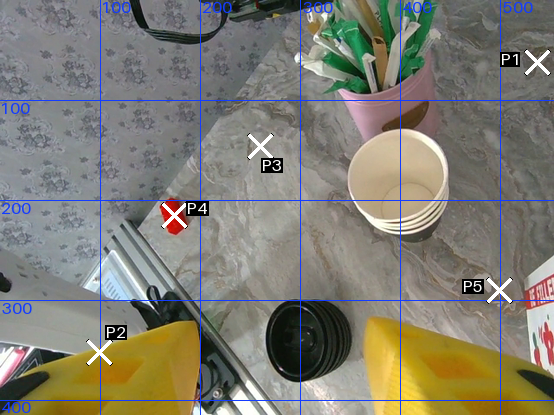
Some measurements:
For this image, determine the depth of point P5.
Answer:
374 millimetres.
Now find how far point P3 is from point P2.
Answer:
542 millimetres.
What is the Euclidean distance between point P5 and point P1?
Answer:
295 millimetres.
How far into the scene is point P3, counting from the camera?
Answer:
596 millimetres.
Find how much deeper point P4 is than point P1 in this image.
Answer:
188 millimetres.
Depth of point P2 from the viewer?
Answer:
72 millimetres.
